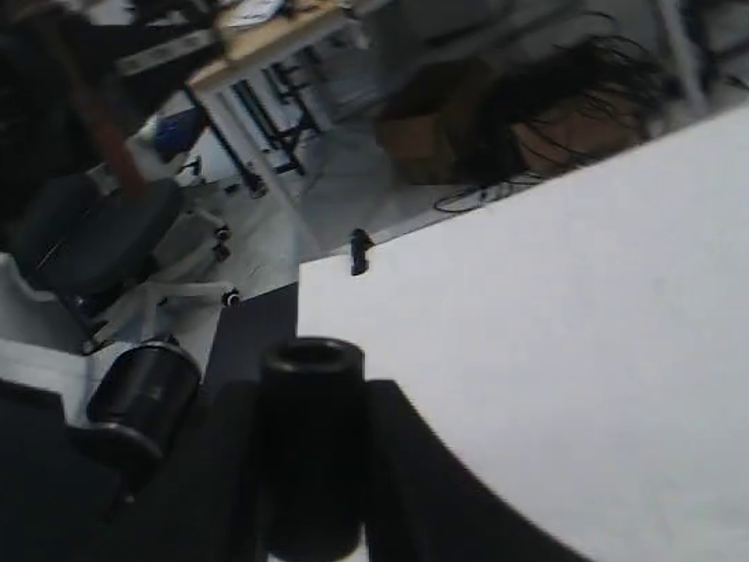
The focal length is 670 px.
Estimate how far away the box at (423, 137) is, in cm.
226.1
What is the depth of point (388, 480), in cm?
9.1
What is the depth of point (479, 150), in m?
2.067
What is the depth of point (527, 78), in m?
2.022
